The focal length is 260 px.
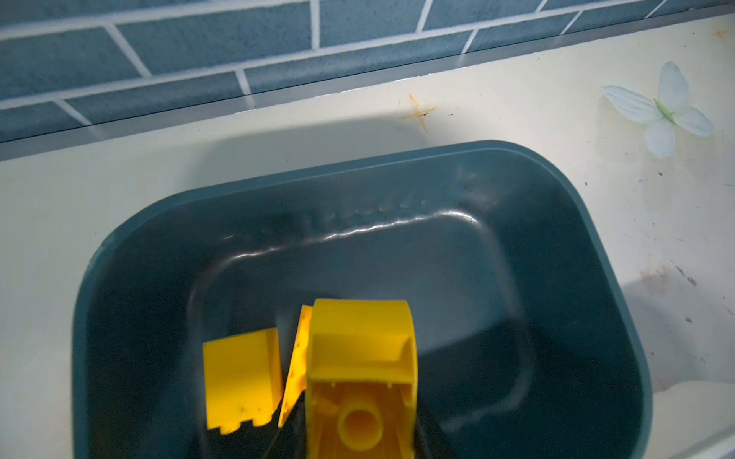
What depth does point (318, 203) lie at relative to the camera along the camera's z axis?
0.151 m

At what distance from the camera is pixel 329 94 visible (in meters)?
0.224

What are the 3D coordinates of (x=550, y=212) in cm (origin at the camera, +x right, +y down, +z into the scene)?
(11.3, -2.0, 15.1)

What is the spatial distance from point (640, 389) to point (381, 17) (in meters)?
0.269

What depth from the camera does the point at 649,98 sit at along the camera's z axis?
267 mm

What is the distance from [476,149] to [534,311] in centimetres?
11.1

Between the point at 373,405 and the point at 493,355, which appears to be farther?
the point at 493,355

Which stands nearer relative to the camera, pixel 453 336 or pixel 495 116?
pixel 453 336

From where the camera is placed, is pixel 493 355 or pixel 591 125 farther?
pixel 591 125

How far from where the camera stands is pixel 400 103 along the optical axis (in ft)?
0.745

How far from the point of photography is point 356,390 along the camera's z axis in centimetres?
7.3

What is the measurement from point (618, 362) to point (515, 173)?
0.344ft

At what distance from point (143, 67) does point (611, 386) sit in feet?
1.097

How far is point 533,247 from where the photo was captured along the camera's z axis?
0.167 m

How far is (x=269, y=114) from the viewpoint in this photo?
211mm

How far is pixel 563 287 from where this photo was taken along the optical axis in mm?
153

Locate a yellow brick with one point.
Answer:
(360, 358)

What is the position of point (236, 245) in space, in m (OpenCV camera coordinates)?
(-0.080, -0.002, 0.168)
